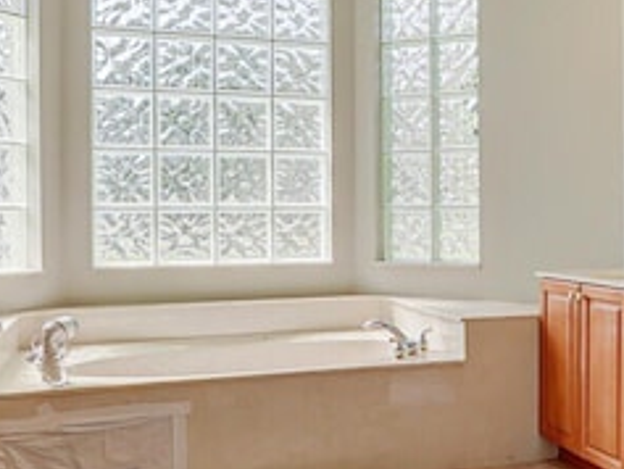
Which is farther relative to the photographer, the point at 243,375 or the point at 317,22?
the point at 317,22

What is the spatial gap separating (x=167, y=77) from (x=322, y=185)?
1.01 metres

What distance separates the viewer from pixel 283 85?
179 inches

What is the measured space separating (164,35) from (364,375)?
2187 millimetres

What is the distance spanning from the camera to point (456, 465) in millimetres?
3375

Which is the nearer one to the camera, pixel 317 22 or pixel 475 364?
pixel 475 364

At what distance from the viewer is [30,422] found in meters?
3.01

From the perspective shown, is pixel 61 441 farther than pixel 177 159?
No

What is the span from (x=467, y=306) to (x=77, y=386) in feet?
5.63

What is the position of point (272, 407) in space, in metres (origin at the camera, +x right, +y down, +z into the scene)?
(-0.13, 0.64, 3.21)

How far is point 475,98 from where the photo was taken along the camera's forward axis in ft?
13.5

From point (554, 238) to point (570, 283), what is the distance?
66 centimetres

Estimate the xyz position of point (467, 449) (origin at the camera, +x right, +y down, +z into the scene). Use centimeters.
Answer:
(65, 88, 339)

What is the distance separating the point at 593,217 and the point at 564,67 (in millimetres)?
736

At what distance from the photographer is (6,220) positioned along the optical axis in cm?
412

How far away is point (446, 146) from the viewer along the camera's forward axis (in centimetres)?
427

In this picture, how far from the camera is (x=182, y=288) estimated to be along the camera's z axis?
4.44 metres

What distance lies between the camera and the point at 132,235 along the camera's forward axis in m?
4.43

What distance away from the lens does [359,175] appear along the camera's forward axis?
4582 millimetres

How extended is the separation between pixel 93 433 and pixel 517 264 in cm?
206

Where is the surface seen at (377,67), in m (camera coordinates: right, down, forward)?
(0.38, -0.94, 4.49)
